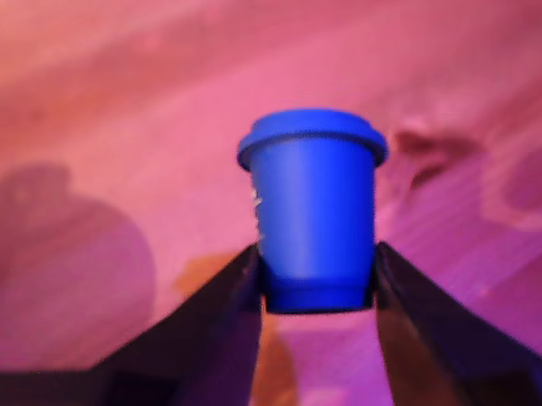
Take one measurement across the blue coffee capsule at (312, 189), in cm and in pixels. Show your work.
Actual size ≈ 4.1 cm
Endpoints: (312, 108), (312, 313)
Size in pixels = 313 − 108 = 205 px
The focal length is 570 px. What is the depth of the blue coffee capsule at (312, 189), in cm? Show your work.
Depth = focal length × actual size / size in pixels = 570 × 4.1 / 205 = 11.4 cm
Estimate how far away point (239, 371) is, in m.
0.11
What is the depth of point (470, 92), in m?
0.26
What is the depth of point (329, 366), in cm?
18.8
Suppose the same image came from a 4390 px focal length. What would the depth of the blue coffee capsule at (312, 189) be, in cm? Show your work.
Depth = focal length × actual size / size in pixels = 4390 × 4.1 / 205 = 87.8 cm
